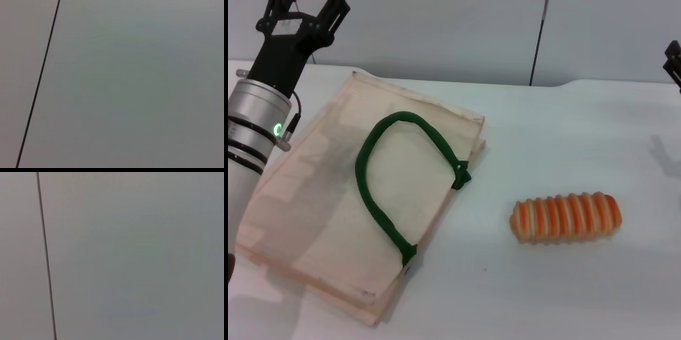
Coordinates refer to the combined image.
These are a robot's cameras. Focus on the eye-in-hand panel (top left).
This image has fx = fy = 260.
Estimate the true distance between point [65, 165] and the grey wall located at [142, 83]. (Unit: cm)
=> About 16.4 cm.
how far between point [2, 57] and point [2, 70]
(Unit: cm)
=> About 1.9 cm.
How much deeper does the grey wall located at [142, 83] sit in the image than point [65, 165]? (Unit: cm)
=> About 5.6 cm.
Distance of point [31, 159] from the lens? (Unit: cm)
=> About 33.8 cm.
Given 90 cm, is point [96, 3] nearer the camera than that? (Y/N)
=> Y.
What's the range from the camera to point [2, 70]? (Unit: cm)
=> About 36.1 cm.
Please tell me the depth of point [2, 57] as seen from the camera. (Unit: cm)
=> About 36.5 cm.
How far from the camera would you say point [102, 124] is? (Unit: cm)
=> About 36.9 cm.
